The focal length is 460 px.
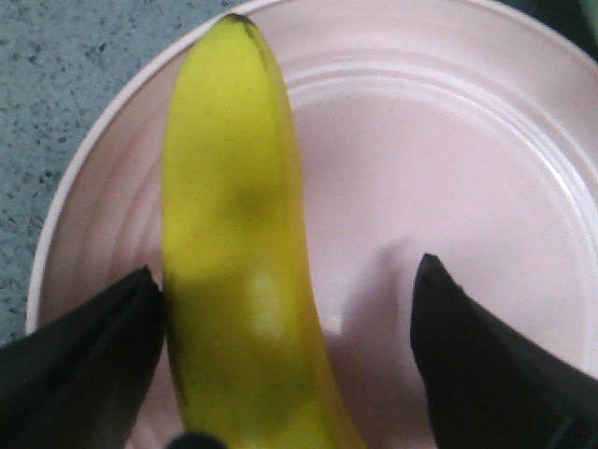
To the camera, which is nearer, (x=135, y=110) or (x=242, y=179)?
(x=242, y=179)

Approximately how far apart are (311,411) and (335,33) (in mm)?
109

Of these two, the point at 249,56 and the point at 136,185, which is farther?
the point at 136,185

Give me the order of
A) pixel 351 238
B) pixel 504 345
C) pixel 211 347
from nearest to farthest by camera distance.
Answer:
1. pixel 504 345
2. pixel 211 347
3. pixel 351 238

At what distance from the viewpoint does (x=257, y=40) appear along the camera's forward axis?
120mm

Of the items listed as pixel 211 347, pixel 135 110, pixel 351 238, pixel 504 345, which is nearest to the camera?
pixel 504 345

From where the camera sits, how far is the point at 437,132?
0.156 m

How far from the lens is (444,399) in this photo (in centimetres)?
10.1

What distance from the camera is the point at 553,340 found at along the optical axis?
0.494 ft

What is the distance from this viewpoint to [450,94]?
156 millimetres

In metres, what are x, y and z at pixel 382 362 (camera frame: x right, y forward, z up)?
(0.026, 0.144, -0.050)

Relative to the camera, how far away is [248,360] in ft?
0.325

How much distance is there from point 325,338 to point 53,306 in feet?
0.254

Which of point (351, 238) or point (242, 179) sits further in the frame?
point (351, 238)

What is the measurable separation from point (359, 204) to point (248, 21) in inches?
2.58

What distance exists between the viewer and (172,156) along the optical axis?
112 millimetres

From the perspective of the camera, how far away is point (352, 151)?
153 millimetres

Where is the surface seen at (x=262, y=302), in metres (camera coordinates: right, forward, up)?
(-0.008, 0.101, -0.022)

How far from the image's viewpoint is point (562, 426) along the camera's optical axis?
0.064 m

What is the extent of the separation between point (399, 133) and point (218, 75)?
69 mm

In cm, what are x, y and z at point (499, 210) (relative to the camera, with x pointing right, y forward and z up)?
(6.7, 15.5, -0.2)

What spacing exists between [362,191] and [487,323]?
0.235ft
